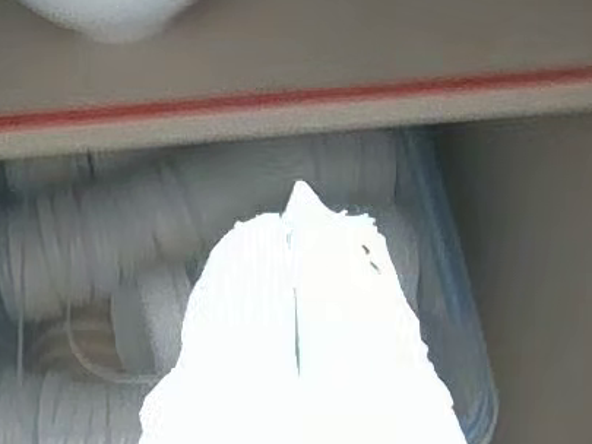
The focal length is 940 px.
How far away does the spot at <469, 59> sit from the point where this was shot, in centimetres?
The camera is 41.5 centimetres from the spot at <469, 59>.
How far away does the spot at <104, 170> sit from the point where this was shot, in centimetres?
The camera is 66.1 centimetres from the spot at <104, 170>.
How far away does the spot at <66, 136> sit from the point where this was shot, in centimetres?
The camera is 39.6 centimetres from the spot at <66, 136>.
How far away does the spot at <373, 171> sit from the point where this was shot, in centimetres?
The camera is 66.7 centimetres from the spot at <373, 171>.
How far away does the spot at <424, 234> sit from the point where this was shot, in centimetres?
The camera is 62.2 centimetres from the spot at <424, 234>.
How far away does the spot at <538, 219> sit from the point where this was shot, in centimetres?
The camera is 51.6 centimetres from the spot at <538, 219>.
